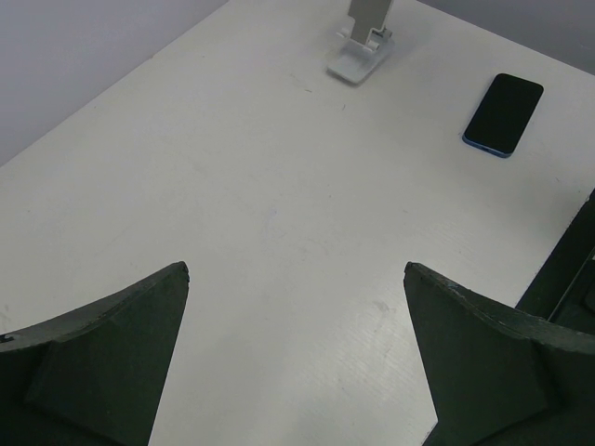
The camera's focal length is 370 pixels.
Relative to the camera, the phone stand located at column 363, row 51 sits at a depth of fifty-eight centimetres.
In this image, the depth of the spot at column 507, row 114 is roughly fifty-two centimetres.
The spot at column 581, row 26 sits fifty-seven centimetres from the camera.
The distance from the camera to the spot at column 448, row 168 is fifty centimetres.
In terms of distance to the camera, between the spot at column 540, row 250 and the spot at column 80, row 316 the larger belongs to the spot at column 540, row 250.
